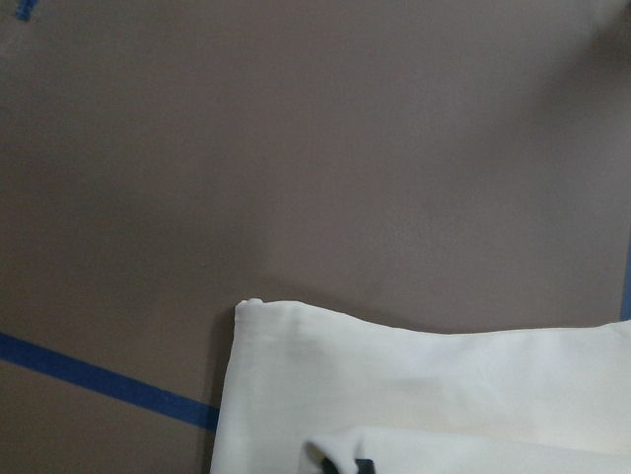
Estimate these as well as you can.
Taking 0.4 meters as the threshold, is point column 142, row 413 beyond it from the camera? Yes or no?
No.
distance from camera to point column 456, row 363? Answer in a sentence.
It's about 0.250 meters away.
Please report the distance between the lens and point column 546, row 303. Answer in a sentence.
Point column 546, row 303 sits about 0.283 meters away.
What depth does the camera see point column 89, row 227 at? Tell me briefly.
Depth: 0.216 meters.
